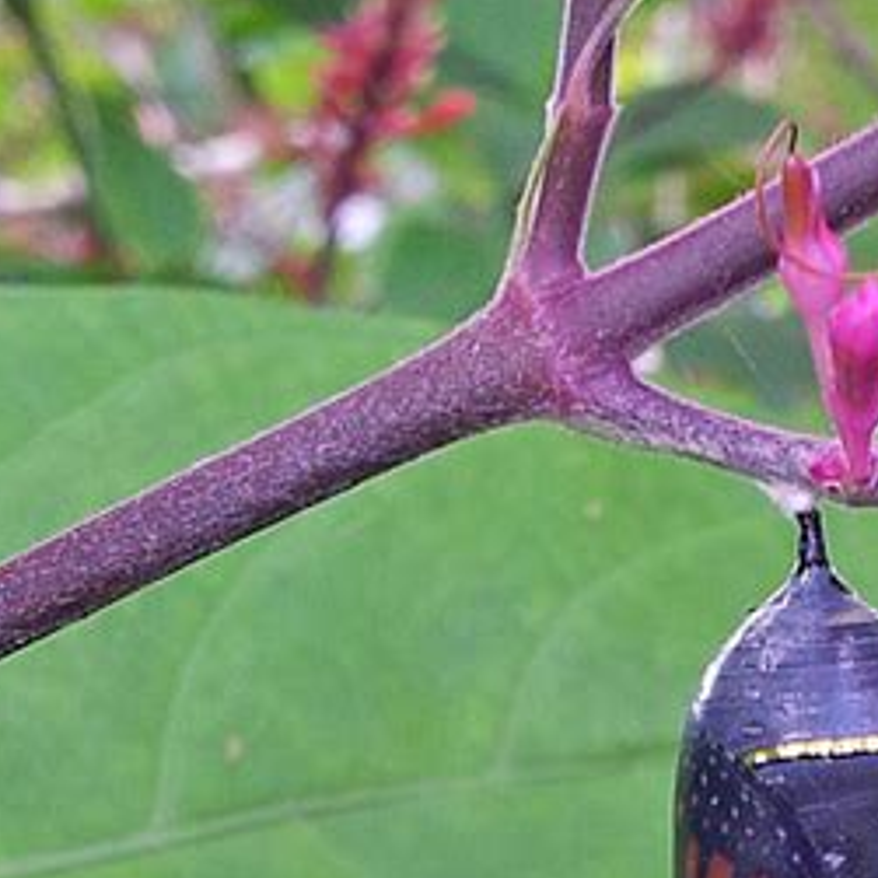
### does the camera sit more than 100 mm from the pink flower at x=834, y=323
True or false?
true

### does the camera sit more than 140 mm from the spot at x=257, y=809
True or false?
true

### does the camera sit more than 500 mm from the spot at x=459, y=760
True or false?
false

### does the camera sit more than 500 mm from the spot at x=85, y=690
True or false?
false

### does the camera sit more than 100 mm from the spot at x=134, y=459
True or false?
true

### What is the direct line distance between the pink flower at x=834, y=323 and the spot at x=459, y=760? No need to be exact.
Around 8 cm.

